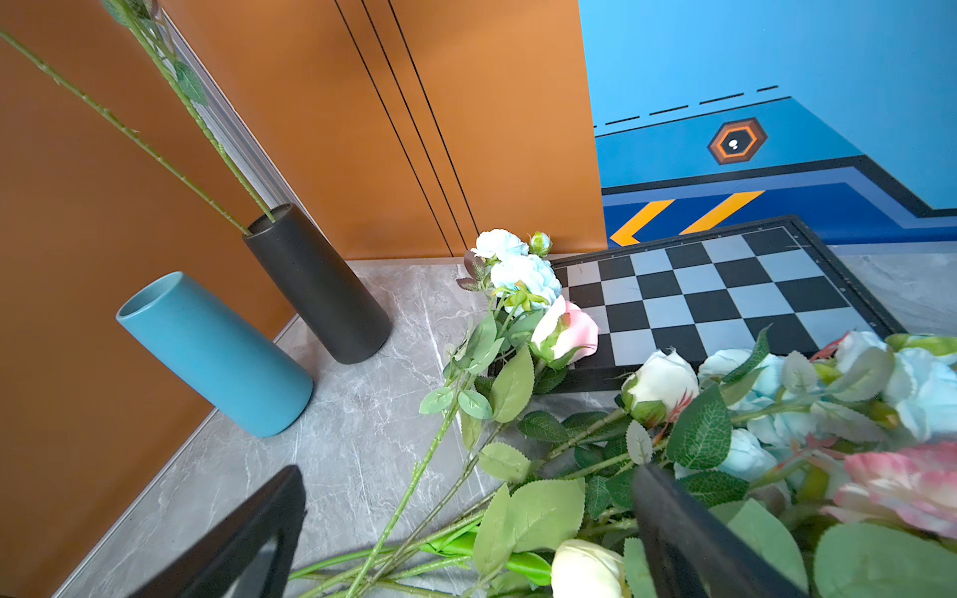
Prompt: The teal vase at pixel 174,316 is not as close as the black vase at pixel 340,312 to which side edge of the photo, left or right?
Response: Right.

Prompt: After releasing the black vase at pixel 340,312, which way in the camera image should the wrist move to get to the pink rose at pixel 566,331, left or right?
Response: Right.

Prompt: So that the arms' paths don't cross, which object should the right-hand arm in the image handle, the pink rose at pixel 566,331 or the teal vase at pixel 174,316?
Response: The pink rose.

Prompt: Would it be accurate to say the pink rose at pixel 566,331 is farther from the camera than the black vase at pixel 340,312?
Response: No.

